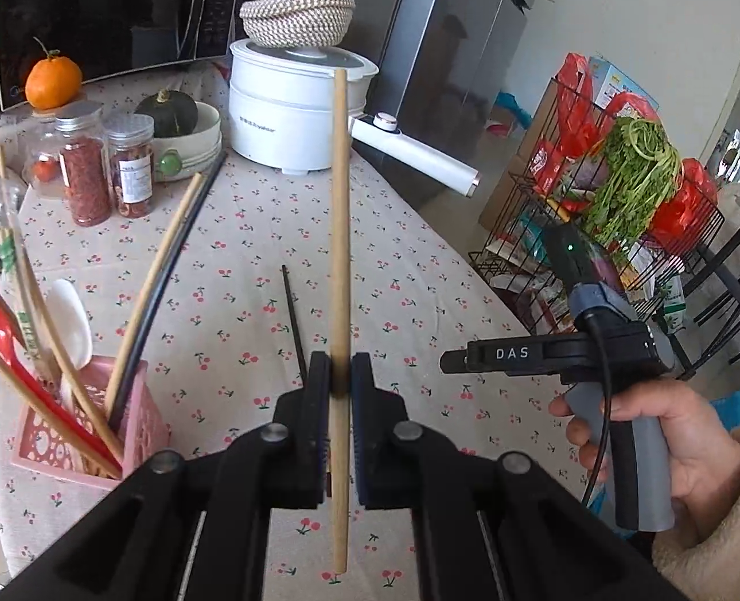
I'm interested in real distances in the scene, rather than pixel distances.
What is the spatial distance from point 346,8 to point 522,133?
2.408m

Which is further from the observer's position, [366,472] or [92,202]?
[92,202]

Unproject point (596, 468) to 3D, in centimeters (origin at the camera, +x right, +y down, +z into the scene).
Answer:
(13.3, 9.9, 15.6)

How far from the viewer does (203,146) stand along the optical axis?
0.407 meters

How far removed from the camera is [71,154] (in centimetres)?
25.2

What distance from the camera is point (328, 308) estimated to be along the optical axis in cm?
36.7

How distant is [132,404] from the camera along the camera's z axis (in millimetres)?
148

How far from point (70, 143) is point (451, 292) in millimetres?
485

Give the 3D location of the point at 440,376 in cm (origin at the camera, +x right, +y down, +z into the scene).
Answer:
(7.1, 7.7, 34.7)

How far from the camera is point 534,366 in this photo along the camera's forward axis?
0.631ft

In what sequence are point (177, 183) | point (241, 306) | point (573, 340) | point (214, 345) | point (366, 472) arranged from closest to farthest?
1. point (366, 472)
2. point (573, 340)
3. point (214, 345)
4. point (241, 306)
5. point (177, 183)

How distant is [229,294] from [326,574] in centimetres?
27.5

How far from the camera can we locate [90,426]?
0.151 m

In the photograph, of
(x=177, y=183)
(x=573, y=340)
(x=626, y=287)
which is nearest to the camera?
(x=573, y=340)

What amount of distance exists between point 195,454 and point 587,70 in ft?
2.213

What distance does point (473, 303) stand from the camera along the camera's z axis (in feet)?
1.425

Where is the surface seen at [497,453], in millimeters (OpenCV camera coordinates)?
(122, 146, 297)

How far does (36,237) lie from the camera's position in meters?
0.281

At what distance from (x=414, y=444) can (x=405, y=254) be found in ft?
1.312

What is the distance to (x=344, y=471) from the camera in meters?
0.126

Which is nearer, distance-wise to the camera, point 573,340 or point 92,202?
point 573,340

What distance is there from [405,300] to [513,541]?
356mm

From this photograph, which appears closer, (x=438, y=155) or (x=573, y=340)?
(x=573, y=340)
